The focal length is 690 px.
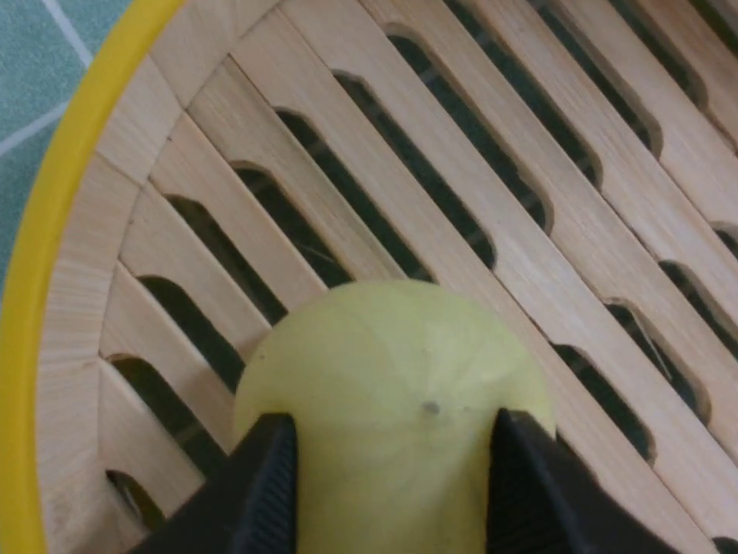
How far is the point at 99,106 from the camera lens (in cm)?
11.9

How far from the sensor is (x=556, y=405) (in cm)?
14.8

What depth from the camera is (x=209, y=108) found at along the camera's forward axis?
0.146 meters

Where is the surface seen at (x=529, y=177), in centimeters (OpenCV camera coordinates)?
(3.5, -2.2, 15.2)

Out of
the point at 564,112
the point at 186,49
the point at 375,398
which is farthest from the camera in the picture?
the point at 564,112

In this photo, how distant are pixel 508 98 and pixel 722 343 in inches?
2.83

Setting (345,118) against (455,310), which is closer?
(455,310)

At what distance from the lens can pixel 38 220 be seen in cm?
11.7

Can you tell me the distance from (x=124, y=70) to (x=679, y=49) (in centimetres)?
11.8

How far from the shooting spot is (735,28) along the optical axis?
0.159 metres

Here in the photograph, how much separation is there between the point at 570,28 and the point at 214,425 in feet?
0.381

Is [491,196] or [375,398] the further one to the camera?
[491,196]

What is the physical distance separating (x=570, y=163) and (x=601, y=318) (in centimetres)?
3.4

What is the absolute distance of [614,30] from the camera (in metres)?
0.158

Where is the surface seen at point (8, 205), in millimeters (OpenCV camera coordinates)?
(-88, -17, 169)

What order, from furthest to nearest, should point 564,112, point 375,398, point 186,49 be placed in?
point 564,112
point 186,49
point 375,398

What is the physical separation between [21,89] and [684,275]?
0.162 m

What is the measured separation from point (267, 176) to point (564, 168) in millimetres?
64

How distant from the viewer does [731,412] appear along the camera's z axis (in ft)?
0.491

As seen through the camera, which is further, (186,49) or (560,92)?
(560,92)

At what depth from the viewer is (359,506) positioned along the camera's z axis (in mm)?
106

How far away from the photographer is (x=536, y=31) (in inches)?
6.15

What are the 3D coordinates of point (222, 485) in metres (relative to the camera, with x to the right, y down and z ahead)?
(-0.019, 0.027, 0.090)
